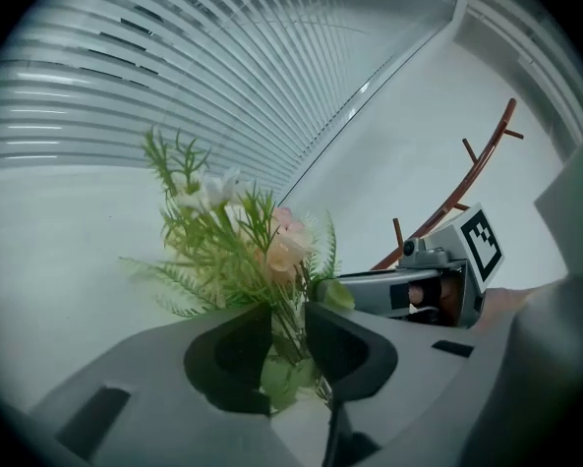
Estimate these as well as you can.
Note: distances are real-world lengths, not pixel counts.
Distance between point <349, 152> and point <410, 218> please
14.8 inches
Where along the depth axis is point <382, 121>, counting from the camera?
18.6 inches
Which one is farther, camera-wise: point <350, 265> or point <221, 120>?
point <350, 265>
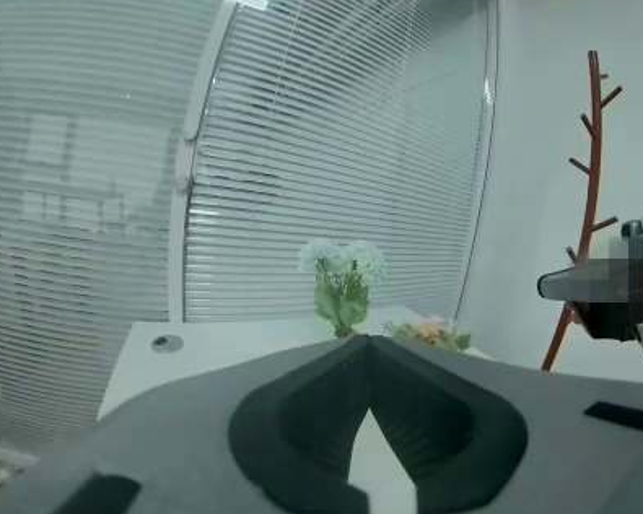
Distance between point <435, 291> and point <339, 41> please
38.8 inches
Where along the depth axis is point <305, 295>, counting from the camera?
28.5 inches
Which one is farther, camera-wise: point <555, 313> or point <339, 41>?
point <555, 313>
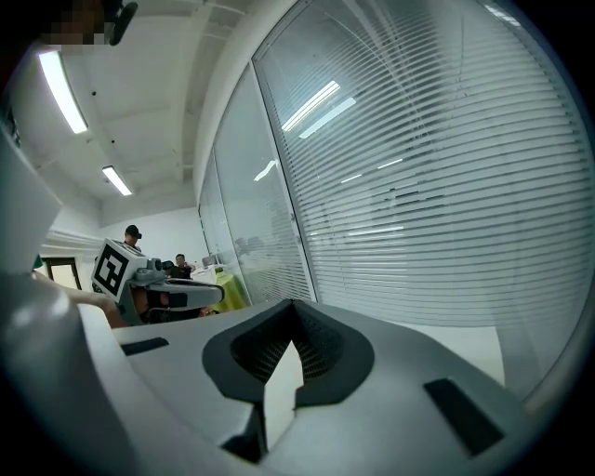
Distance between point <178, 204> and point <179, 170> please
40.0 inches
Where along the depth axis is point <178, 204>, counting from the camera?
134.7 inches
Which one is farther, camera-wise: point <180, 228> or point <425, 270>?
point <180, 228>
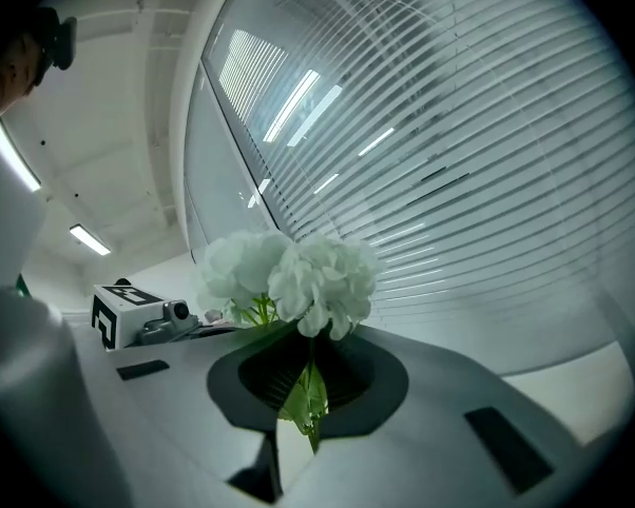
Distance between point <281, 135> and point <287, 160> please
2.7 inches
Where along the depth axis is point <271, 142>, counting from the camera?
14.1 inches
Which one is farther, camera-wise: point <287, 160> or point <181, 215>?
point <181, 215>
